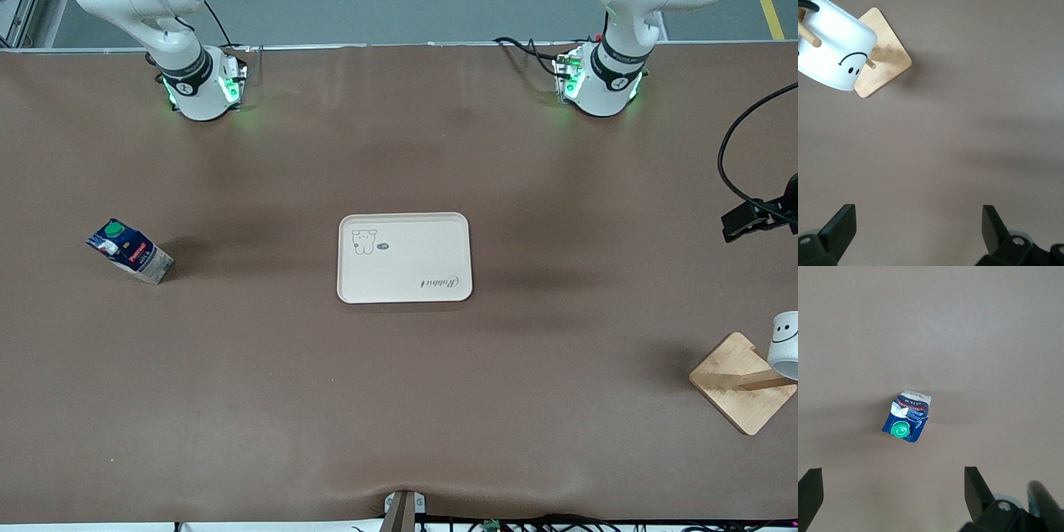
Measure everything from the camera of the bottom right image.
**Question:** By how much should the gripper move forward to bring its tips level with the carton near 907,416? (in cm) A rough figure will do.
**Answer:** 28

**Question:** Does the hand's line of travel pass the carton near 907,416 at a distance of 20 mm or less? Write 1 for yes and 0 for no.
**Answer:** 0

